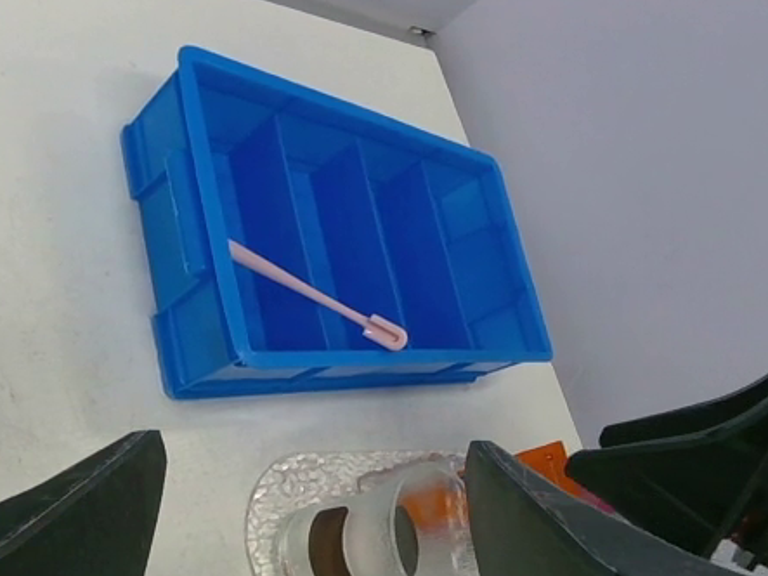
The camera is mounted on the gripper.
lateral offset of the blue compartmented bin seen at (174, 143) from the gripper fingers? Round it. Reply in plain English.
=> Measured left/right from the fingertips, the blue compartmented bin seen at (174, 143) sits 9 cm to the left.
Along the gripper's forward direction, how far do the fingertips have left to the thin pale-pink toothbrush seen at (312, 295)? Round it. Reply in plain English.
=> For the fingertips to be even with the thin pale-pink toothbrush seen at (312, 295), the arm must advance 24 cm.
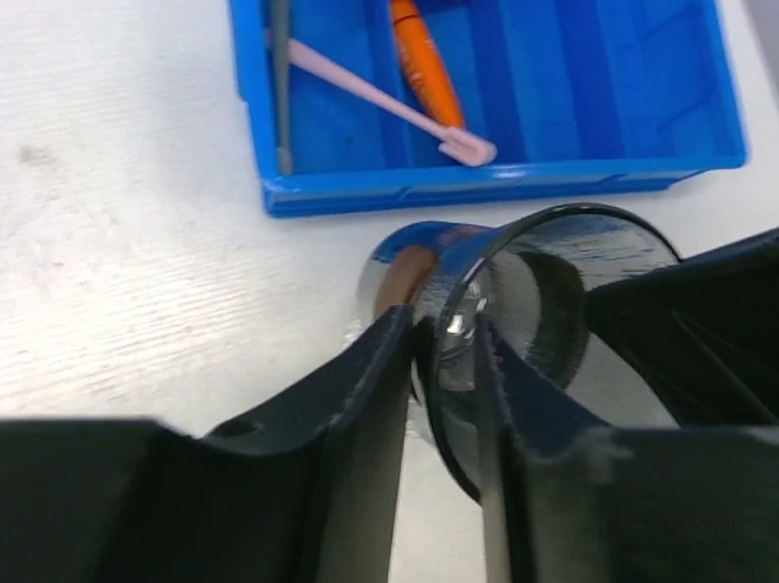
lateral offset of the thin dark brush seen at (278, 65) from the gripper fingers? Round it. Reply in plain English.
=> Measured left/right from the fingertips, the thin dark brush seen at (278, 65) sits 11 cm to the left.
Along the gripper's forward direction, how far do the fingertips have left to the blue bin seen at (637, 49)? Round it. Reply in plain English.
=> For the fingertips to be even with the blue bin seen at (637, 49), the arm must advance 38 cm.
